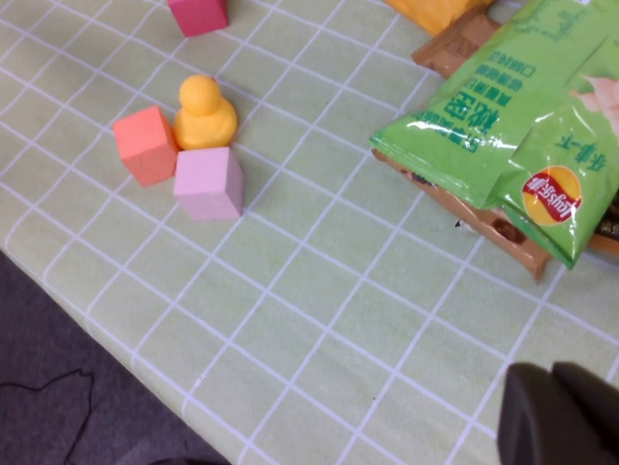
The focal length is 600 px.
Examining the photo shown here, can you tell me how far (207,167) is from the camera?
0.393 metres

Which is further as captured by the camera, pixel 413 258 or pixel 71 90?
pixel 71 90

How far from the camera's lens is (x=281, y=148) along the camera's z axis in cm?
43.4

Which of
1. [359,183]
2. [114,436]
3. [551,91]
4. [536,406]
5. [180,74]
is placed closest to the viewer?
[536,406]

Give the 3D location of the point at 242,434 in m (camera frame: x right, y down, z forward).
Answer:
(-0.039, 0.118, 0.349)

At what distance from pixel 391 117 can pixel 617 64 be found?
150 millimetres

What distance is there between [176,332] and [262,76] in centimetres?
20.8

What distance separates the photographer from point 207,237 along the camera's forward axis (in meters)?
0.412

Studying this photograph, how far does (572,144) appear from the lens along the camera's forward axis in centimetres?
31.8

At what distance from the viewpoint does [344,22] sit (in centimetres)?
47.6

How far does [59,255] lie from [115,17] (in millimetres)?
226

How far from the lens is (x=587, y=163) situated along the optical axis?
315mm

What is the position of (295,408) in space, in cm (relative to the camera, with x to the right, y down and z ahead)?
(-0.8, 10.3, 35.0)

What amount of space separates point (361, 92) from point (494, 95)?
0.128 metres

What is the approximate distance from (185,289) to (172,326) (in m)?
0.026

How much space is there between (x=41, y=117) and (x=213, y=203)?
0.639 feet

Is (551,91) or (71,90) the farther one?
(71,90)

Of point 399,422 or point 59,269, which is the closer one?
point 399,422

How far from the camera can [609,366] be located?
327 mm

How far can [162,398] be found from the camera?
37.2cm

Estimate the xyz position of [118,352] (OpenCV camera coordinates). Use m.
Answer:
(-0.124, 0.078, 0.389)

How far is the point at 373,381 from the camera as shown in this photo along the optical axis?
0.348 metres

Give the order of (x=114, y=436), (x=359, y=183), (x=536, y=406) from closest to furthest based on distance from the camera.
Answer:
1. (x=536, y=406)
2. (x=359, y=183)
3. (x=114, y=436)
